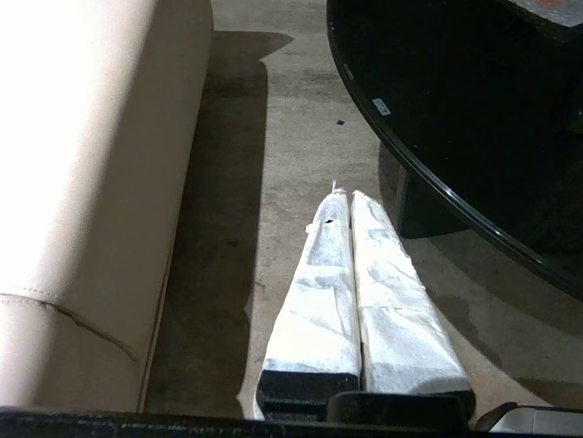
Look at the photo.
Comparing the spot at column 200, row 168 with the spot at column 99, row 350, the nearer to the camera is the spot at column 99, row 350.
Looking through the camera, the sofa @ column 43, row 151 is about 38.4 centimetres away.
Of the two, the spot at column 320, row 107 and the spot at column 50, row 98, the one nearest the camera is the spot at column 50, row 98.
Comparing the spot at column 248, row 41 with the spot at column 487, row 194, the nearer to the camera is the spot at column 487, row 194.
